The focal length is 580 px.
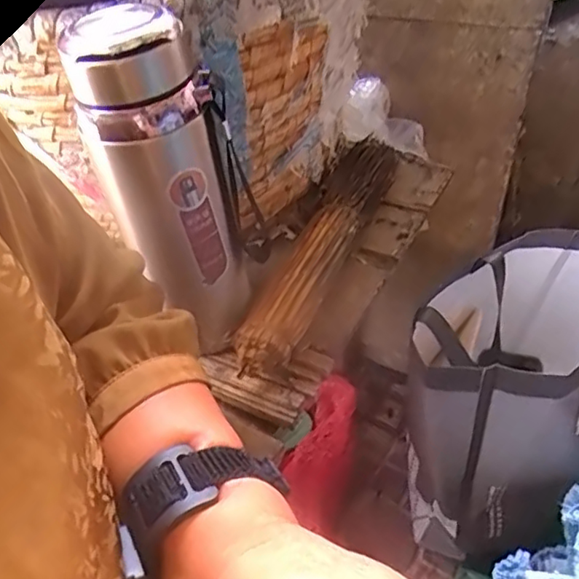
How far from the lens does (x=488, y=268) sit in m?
0.612

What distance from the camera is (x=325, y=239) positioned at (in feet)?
1.557

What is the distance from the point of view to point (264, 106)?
0.417 metres

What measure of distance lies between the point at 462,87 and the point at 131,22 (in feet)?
1.337

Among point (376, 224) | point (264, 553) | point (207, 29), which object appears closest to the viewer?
point (264, 553)

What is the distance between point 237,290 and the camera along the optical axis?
0.428 m

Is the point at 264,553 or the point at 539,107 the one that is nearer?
the point at 264,553

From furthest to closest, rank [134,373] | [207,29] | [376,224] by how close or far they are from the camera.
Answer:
[376,224]
[207,29]
[134,373]

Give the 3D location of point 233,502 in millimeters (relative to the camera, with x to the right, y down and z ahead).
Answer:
(-21, 81, 221)

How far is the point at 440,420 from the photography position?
1.838ft

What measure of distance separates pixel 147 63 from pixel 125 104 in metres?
0.025

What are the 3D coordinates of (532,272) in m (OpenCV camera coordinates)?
(0.300, -0.022, 0.717)

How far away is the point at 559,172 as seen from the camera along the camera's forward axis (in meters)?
0.839

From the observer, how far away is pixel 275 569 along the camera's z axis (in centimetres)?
19.0

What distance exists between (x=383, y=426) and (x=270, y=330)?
0.502 m

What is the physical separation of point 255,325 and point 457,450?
28.9 centimetres

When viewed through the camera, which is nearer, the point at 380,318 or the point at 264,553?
the point at 264,553

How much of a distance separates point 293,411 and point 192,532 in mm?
188

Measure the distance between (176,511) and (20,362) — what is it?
85 mm

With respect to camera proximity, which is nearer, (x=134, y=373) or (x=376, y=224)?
(x=134, y=373)

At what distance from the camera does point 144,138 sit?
33.0 cm

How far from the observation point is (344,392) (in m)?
0.821

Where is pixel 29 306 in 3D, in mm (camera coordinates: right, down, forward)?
(-81, 5, 182)
